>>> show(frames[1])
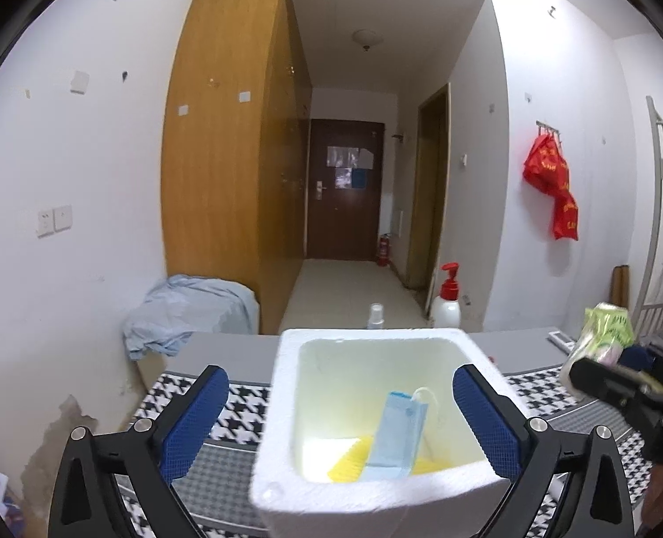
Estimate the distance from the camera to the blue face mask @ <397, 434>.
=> The blue face mask @ <397, 434> sits about 21 cm away.
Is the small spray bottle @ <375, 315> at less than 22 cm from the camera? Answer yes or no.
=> No
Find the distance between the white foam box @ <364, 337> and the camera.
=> Somewhere near 24 cm.
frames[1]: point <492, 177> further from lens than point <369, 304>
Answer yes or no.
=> No
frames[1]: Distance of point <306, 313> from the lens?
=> Close to 232 cm.
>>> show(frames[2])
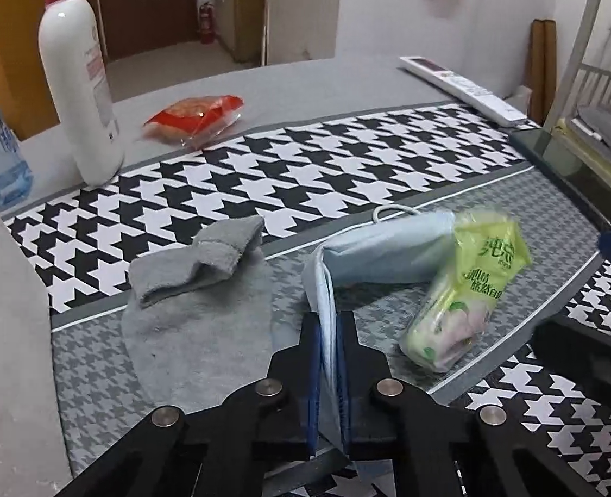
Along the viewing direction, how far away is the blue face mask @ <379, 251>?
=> 14 cm or so.
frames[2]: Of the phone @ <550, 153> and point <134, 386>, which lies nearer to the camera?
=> Should be point <134, 386>.
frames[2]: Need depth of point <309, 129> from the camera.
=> That's 28 cm.
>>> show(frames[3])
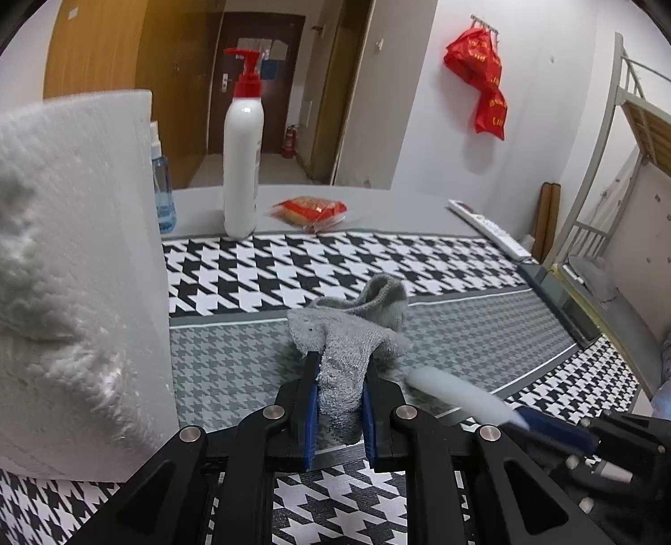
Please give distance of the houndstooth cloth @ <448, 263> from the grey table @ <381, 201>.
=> Roughly 18 cm.
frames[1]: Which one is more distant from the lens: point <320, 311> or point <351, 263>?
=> I'd go with point <351, 263>.
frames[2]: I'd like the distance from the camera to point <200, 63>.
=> Estimated at 244 cm.
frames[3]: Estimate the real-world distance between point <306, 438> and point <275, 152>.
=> Straight line: 390 cm.
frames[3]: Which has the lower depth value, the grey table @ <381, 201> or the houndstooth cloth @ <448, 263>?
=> The closer one is the houndstooth cloth.
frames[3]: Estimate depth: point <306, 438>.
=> Depth: 7 cm.
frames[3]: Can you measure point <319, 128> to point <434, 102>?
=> About 161 cm, straight-line.
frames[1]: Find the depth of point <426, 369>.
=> It's about 24 cm away.
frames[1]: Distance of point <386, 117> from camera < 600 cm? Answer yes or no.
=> Yes
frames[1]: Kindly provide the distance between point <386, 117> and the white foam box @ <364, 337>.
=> Close to 397 cm.
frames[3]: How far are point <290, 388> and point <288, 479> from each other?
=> Just about 7 cm.
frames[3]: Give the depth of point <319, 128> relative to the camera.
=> Roughly 244 cm.
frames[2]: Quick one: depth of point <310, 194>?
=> Maybe 22 cm.
